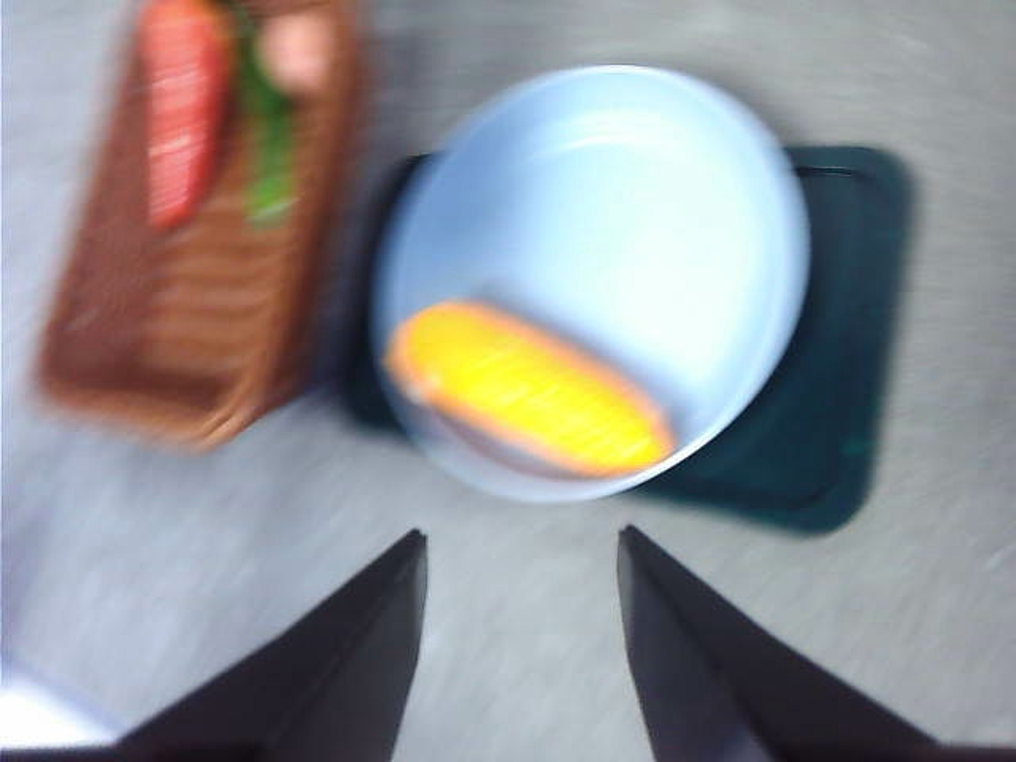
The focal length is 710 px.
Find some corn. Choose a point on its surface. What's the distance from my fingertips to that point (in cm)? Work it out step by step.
Where the fingertips would meet: pixel (526, 550), depth ≈ 12.3 cm
Corn: pixel (464, 357), depth ≈ 31.1 cm
Ahead = object depth − fingertip depth = 31.1 − 12.3 = 18.8 cm
Right of the fingertips ≈ -2.6 cm
Down from the fingertips ≈ -3.9 cm
Distance = √(ahead² + right² + down²) = √(18.8² + (-2.6)² + (-3.9)²) = 19.4 cm
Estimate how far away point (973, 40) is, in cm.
29.4
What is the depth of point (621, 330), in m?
0.331
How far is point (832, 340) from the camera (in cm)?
29.0
